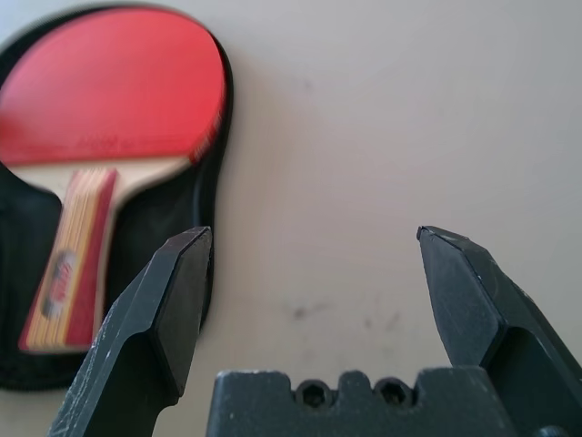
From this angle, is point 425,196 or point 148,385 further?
point 425,196

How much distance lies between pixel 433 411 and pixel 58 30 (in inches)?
13.74

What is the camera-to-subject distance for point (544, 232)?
0.210 meters

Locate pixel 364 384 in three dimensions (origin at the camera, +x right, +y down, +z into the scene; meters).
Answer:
(0.013, 0.029, 0.061)

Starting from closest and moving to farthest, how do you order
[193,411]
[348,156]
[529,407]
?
[529,407] < [193,411] < [348,156]

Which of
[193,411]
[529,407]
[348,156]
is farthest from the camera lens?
[348,156]

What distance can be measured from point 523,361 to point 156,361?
0.260ft

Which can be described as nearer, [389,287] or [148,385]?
[148,385]

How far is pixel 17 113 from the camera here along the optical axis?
9.33 inches

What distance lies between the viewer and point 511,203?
0.219 metres

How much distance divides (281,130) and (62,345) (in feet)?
0.584

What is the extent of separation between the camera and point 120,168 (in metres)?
0.214

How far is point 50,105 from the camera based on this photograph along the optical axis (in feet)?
0.788

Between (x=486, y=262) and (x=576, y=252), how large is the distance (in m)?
0.162

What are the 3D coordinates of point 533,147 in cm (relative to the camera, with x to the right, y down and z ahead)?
(16.8, -4.8, 23.8)

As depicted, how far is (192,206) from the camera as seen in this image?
8.21 inches

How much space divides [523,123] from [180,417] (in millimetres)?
282

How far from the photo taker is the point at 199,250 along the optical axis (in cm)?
11.0

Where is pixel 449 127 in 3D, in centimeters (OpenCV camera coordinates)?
(11.4, -6.3, 24.7)

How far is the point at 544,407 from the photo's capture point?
6.8 centimetres

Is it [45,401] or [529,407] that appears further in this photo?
[45,401]

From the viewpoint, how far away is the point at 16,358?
6.76 inches

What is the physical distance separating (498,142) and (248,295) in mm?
195
